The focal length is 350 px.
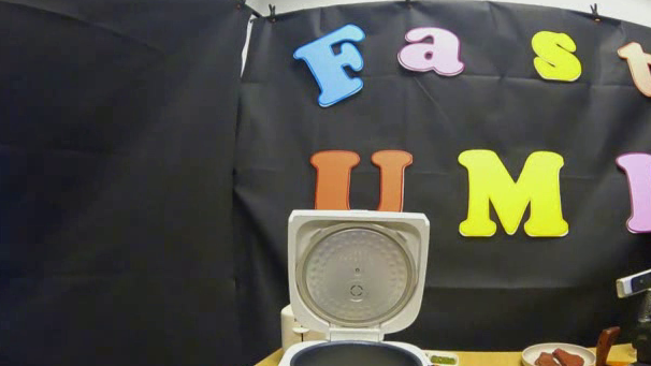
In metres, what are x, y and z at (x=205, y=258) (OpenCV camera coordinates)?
(-0.359, 0.244, 0.951)

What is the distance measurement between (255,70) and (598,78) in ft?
3.942

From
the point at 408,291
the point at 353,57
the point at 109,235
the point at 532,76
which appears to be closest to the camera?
the point at 408,291

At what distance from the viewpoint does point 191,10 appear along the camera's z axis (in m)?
0.958

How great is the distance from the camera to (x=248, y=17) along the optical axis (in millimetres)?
1195

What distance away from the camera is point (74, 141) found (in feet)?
2.145

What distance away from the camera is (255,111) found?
114.1cm

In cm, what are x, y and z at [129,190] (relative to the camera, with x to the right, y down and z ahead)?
(-50.5, 0.7, 78.2)

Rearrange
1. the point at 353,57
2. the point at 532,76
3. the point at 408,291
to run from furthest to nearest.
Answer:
the point at 353,57 → the point at 532,76 → the point at 408,291

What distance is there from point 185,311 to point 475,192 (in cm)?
91.7

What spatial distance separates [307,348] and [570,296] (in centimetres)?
77.8

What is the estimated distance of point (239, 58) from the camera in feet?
3.771

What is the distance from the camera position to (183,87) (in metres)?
0.946

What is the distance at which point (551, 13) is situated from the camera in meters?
0.914

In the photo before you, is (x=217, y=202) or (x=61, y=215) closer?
(x=61, y=215)

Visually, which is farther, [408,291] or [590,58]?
[590,58]

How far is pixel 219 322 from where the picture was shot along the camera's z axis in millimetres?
938

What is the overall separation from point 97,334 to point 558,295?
4.058ft

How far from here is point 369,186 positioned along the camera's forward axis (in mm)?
1004

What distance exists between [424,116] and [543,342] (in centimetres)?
85.3

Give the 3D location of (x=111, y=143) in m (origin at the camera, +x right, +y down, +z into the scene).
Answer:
(-0.542, -0.130, 0.745)

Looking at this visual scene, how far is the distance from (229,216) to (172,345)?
48.1cm
